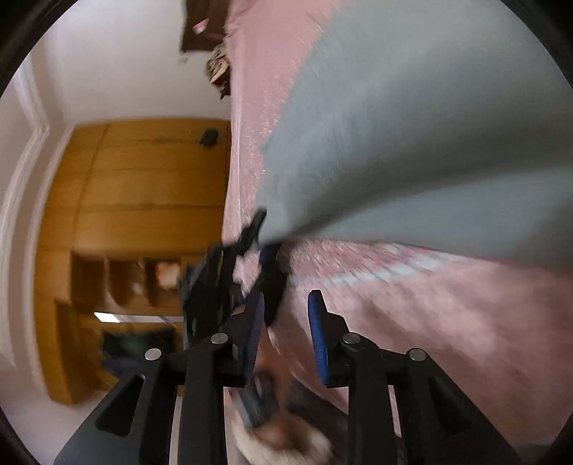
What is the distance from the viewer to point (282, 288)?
309mm

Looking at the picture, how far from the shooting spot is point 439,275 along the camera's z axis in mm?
109

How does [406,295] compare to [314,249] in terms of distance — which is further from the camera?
[314,249]

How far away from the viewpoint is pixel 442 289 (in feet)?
0.349

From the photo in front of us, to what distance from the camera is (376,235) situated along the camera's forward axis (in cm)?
15.5

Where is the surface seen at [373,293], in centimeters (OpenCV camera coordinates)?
(7.1, 4.2, 16.4)

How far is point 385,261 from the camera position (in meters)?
0.154

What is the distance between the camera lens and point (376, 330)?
15.6 centimetres

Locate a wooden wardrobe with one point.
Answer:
(136, 214)

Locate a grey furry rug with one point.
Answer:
(418, 131)

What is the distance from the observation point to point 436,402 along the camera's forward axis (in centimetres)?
4.9

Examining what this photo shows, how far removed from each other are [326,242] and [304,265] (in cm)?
5.4

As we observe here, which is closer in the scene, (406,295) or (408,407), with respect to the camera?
(408,407)

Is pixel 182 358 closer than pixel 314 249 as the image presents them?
Yes

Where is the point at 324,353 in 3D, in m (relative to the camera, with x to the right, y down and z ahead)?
(0.016, 0.046, 0.081)

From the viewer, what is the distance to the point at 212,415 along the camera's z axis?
0.047 m

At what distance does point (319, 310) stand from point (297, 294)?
175 millimetres

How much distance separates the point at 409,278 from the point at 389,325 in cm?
4.1

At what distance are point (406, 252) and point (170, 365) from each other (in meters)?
0.152
